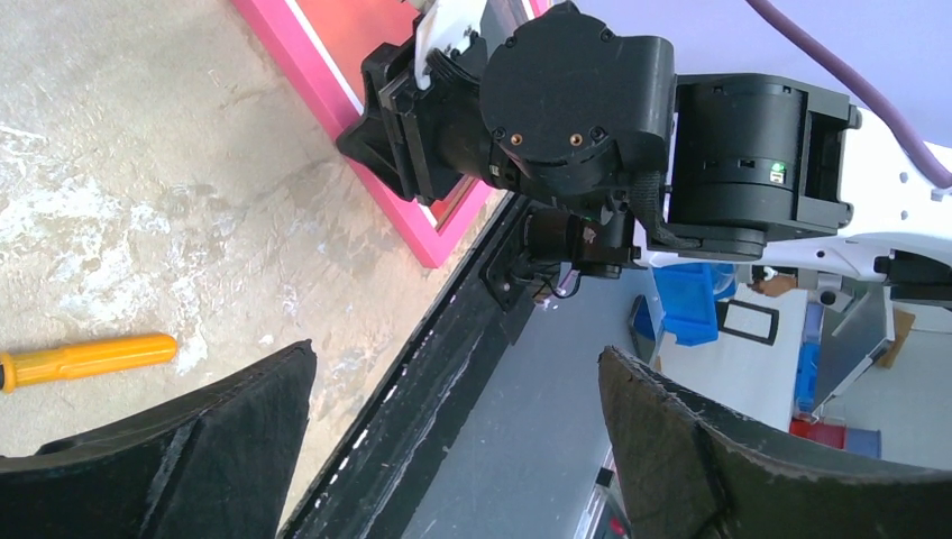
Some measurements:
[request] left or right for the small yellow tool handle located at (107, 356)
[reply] left
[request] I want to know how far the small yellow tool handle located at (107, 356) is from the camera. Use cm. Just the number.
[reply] 24.4
